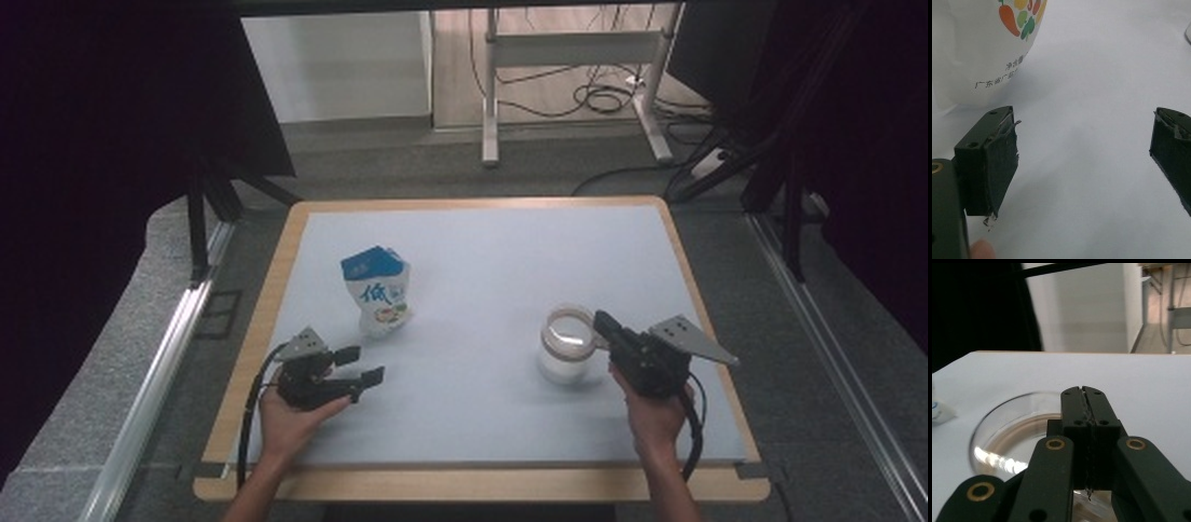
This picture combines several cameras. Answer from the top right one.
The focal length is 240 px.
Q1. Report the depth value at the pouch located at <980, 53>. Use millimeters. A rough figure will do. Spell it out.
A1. one hundred twenty-five millimetres

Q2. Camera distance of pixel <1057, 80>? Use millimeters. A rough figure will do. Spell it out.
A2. one hundred ninety-one millimetres

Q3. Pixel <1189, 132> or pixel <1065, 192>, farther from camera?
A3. pixel <1065, 192>

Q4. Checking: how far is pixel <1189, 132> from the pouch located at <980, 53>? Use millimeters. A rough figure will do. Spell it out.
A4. one hundred six millimetres

